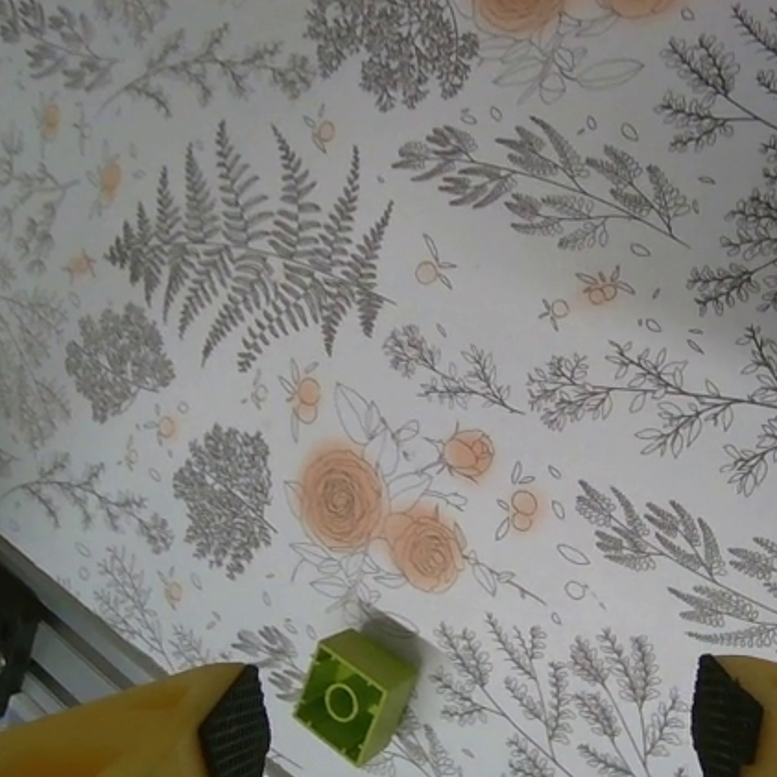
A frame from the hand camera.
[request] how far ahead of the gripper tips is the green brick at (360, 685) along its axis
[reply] 0.116 metres
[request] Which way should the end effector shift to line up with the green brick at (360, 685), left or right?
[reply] left
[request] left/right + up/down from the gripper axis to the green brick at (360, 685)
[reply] 0.038 metres to the left, then 0.117 metres down
